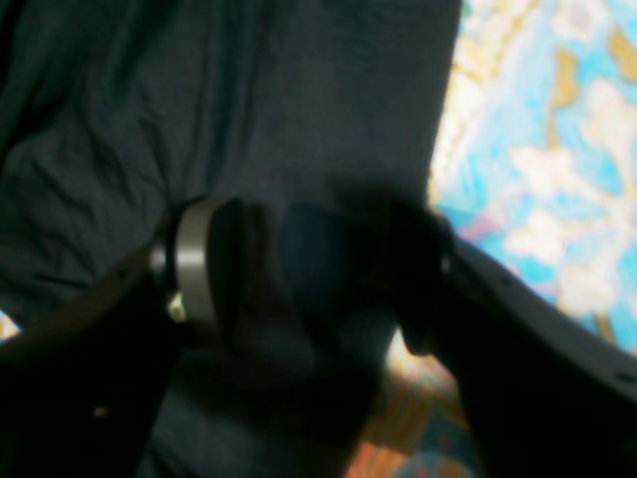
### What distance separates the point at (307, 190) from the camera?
about 4.5in

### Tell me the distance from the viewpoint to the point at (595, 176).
about 3.6in

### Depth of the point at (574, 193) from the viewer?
about 3.7in

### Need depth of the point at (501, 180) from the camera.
about 4.0in

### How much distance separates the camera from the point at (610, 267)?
about 3.6in

